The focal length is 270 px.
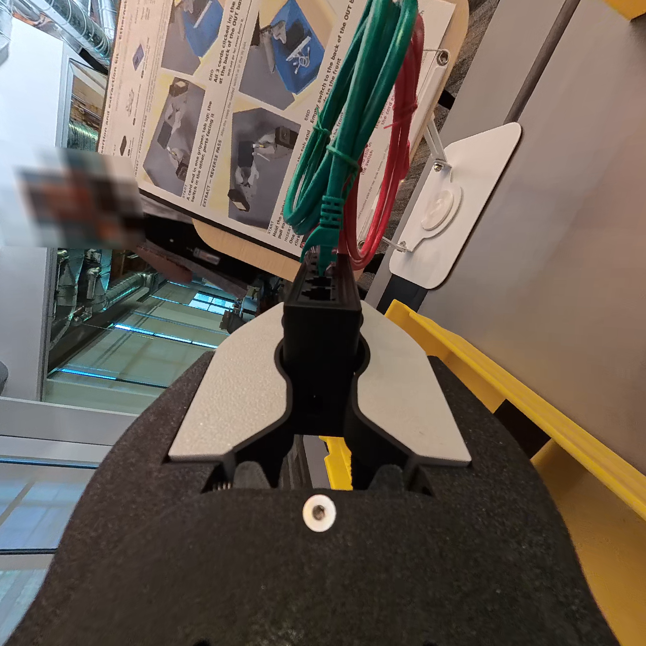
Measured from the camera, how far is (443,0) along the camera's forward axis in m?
0.266

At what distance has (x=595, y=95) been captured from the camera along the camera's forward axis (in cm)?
26.2

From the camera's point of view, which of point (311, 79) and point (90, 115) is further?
point (90, 115)

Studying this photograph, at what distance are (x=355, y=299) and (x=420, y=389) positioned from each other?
0.109 ft

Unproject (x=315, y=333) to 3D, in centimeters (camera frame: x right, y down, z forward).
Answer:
(-0.2, 0.3, 8.4)

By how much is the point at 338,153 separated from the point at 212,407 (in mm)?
89

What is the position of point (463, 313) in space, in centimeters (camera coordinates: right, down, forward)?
(17.4, -1.1, 33.6)

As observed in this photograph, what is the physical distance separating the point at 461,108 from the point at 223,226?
44.2cm

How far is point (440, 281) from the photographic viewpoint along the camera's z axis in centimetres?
38.1

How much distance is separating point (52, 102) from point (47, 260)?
113.5cm

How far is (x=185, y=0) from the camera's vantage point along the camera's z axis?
0.308 m

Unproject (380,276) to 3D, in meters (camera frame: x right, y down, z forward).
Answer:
(0.117, -0.094, 0.548)

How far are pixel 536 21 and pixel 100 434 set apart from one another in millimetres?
3771

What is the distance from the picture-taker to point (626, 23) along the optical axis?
0.254m

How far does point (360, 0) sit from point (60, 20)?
3.067 meters

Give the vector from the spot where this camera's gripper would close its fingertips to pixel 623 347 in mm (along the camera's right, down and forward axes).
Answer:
(219, 26, 53)

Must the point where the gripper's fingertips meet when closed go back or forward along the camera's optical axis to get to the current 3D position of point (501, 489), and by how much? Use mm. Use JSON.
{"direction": "back", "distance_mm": 87}

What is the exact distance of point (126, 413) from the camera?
8.914 feet

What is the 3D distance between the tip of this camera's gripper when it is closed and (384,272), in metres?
0.426

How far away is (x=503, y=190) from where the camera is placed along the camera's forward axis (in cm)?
33.1

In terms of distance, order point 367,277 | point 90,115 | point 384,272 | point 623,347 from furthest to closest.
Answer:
point 90,115, point 367,277, point 384,272, point 623,347

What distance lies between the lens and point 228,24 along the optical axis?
0.973 ft

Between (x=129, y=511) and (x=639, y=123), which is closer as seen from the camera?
(x=129, y=511)

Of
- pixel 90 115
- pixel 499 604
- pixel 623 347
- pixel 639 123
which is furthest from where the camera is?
pixel 90 115

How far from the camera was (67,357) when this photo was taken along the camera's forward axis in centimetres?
373.7

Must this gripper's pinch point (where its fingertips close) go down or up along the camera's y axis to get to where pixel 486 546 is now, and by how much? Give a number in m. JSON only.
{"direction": "down", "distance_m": 0.046}

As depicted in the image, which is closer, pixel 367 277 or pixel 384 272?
pixel 384 272
